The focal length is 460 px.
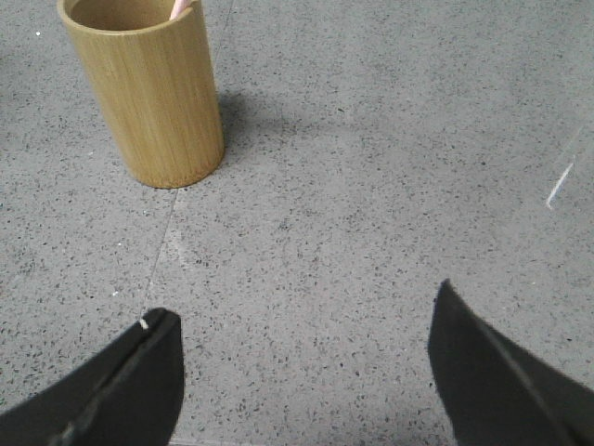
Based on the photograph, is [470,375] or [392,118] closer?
[470,375]

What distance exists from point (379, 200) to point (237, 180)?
0.11 meters

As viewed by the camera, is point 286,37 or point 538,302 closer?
point 538,302

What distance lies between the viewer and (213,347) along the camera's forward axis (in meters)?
0.28

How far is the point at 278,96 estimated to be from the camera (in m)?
0.42

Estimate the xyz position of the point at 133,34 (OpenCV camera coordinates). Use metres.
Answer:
(-0.087, -0.096, 0.249)

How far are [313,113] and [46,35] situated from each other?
298mm

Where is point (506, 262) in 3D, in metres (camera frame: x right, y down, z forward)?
(0.143, 0.034, 0.310)

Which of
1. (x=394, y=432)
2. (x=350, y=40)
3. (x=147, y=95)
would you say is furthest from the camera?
(x=350, y=40)

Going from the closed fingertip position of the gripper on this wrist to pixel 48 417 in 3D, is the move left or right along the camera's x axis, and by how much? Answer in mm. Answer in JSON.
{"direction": "left", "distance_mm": 40}

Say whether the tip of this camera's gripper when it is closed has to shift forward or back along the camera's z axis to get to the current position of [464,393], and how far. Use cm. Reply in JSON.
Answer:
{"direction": "back", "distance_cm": 2.2}

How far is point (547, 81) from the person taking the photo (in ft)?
1.40

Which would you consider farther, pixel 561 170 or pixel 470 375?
pixel 561 170

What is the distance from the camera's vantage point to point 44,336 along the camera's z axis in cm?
28.3

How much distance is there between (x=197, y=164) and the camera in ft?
1.12

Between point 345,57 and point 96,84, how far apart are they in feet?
0.83

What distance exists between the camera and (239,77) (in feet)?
1.42

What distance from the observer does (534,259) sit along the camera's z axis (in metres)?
0.31

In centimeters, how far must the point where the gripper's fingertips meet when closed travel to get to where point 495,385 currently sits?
4.8

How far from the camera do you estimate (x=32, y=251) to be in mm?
319

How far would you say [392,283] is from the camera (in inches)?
11.87

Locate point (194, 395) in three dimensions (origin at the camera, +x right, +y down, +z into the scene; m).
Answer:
(-0.057, 0.104, 0.261)

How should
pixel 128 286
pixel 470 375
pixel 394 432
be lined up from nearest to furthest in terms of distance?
pixel 470 375
pixel 394 432
pixel 128 286

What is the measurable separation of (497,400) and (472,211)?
27.5 centimetres

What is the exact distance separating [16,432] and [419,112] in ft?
1.27

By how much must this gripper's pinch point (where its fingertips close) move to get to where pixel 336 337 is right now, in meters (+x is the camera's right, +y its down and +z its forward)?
(0.023, 0.045, 0.163)

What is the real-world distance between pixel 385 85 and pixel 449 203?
5.54 inches
